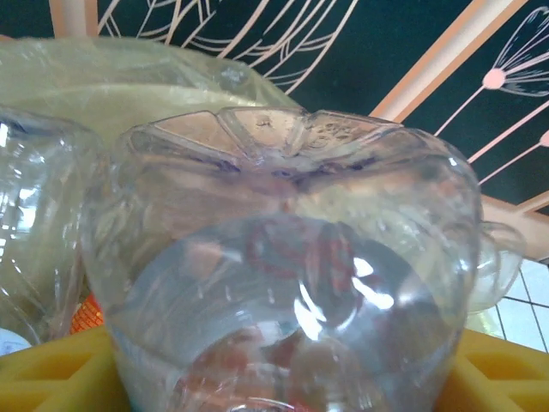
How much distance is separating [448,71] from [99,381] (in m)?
0.405

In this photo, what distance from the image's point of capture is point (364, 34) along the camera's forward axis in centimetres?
32.5

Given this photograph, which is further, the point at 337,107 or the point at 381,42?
the point at 337,107

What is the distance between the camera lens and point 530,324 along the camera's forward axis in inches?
24.27

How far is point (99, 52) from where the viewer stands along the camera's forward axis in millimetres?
140

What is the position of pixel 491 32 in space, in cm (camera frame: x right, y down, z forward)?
(20.6, -16.6, 31.7)

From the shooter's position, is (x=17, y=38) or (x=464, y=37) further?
(x=17, y=38)

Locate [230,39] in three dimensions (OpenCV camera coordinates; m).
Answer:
(-0.042, -0.168, 0.337)

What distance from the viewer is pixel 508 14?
0.992ft

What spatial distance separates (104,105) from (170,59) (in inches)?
1.47

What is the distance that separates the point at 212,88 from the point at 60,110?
6.5 centimetres

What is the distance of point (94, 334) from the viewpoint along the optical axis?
0.077 metres

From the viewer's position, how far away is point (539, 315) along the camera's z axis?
0.638 meters

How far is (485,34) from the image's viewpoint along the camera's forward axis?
12.59 inches

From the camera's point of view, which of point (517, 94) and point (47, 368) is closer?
point (47, 368)

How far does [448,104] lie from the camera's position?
0.394 m
